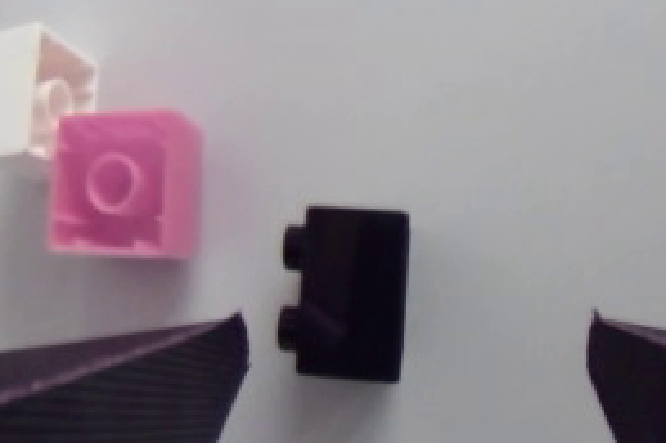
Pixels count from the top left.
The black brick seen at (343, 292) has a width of 1.9 cm.
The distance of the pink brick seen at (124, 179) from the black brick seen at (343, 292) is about 5.8 cm.
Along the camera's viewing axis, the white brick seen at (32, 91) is 11.0 cm out.
